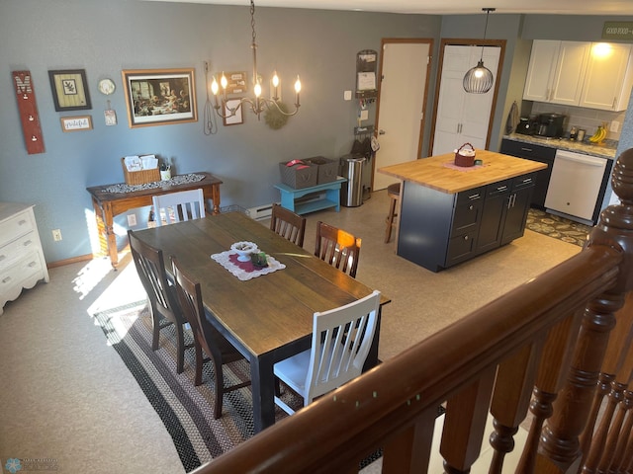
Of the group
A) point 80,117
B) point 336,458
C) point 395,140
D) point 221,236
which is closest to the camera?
point 336,458

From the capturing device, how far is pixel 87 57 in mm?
4133

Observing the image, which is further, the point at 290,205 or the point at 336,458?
the point at 290,205

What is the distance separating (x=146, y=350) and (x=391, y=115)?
4637mm

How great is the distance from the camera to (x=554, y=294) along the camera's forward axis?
68 centimetres

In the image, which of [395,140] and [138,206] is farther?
[395,140]

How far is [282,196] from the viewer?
5629mm

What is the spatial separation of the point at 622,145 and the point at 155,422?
2958 mm

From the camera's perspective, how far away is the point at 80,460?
2.49m

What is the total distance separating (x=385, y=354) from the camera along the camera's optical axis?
3.33 metres

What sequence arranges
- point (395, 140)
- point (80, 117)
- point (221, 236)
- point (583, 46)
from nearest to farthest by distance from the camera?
point (221, 236)
point (80, 117)
point (583, 46)
point (395, 140)

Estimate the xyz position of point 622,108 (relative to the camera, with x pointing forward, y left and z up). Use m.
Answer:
(5.29, -3.46, 1.46)

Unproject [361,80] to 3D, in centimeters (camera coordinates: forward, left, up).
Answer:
(601, -58, 201)

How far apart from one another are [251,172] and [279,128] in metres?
0.62

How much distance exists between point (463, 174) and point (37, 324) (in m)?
3.85

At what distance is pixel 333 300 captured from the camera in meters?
2.53

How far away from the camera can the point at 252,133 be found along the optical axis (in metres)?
5.35

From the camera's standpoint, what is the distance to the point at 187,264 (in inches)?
116

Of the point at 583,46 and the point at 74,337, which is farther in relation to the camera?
the point at 583,46

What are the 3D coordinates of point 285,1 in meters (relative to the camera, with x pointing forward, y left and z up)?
(4.00, 0.27, 2.01)

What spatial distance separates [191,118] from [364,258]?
90.5 inches

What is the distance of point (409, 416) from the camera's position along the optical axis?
508 mm

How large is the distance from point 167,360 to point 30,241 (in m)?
1.75
